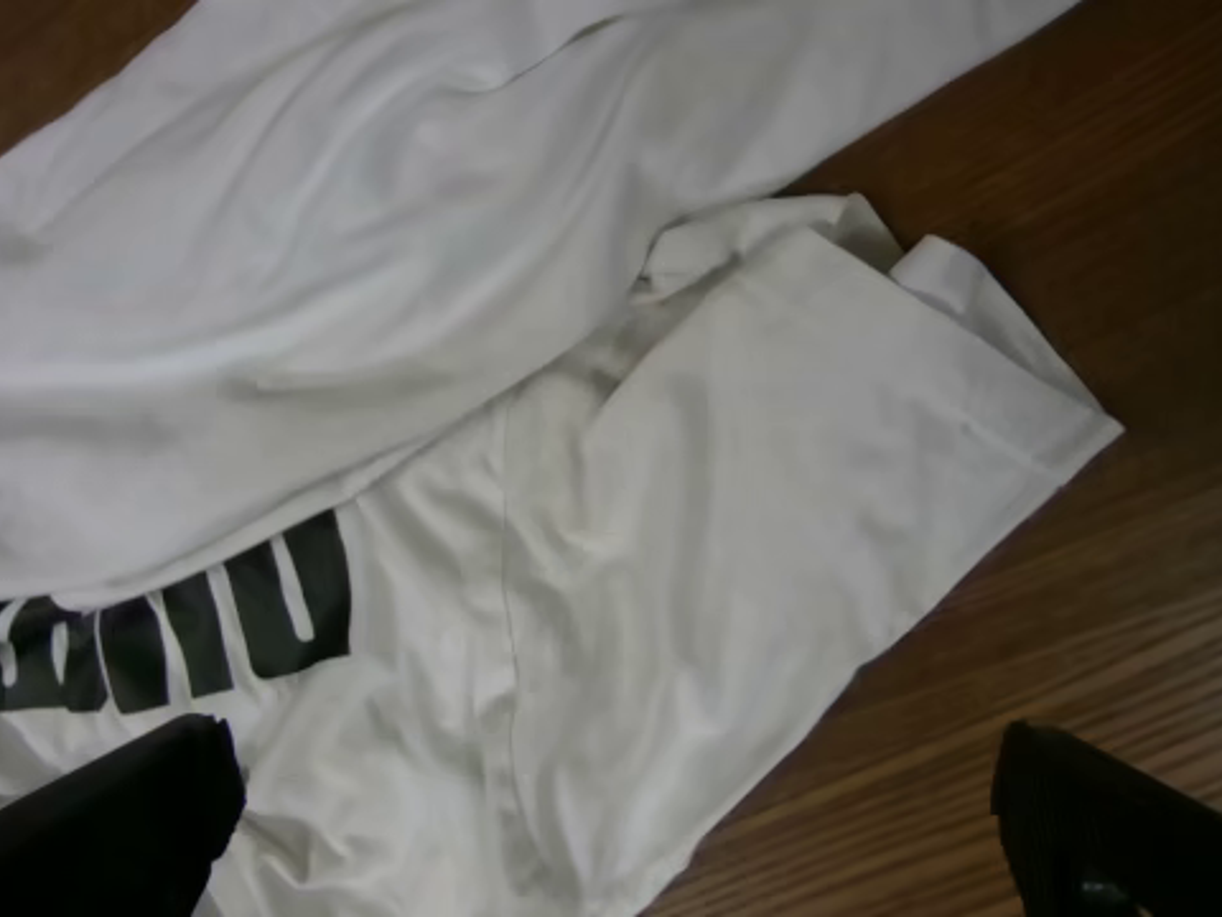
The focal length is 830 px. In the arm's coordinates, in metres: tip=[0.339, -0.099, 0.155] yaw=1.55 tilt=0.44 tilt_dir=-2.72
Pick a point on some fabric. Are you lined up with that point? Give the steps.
Fabric: pixel (518, 658)
Spot straight below the gripper: (722, 553)
Offset right in the picture ≈ -0.067 m
Offset up in the picture ≈ -0.037 m
Picture right, in the arm's axes = (cos(yaw), sin(yaw)) = (cos(1.55), sin(1.55)) = (0.021, 1.000)
Picture up, in the arm's axes = (-sin(yaw), cos(yaw)) = (-1.000, 0.021)
Move = offset right * picture right + offset up * picture up = -0.067 * (0.021, 1.000) + (-0.037) * (-1.000, 0.021) = (0.036, -0.068) m
Goal = tip + move = (0.339, -0.099) + (0.036, -0.068) = (0.375, -0.167) m
Distance to move = sqrt(0.036^2 + (-0.068)^2) = 0.077 m
Lined up (within 0.02 m)? 0.077 >= 0.02, so no
